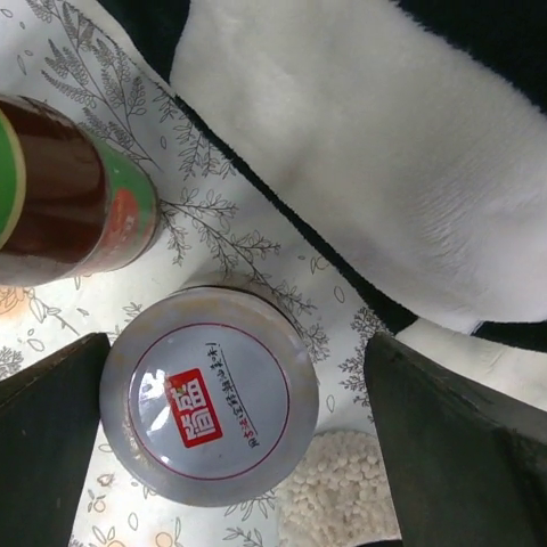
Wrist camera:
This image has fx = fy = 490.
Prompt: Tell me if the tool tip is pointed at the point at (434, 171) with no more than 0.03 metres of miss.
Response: no

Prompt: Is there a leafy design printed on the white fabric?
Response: Yes, there is.

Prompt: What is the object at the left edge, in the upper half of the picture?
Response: It is a dark brown container, apparently a bottle, with a green and red label.

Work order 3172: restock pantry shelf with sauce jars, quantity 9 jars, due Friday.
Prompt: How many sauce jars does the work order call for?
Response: 9 jars

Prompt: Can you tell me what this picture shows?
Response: A gripper's two dark fingers are on either side of a jar with a whitish lid, which sits on a leaf-patterned fabric near a brown bottle and a fluffy black-and-white cloth.

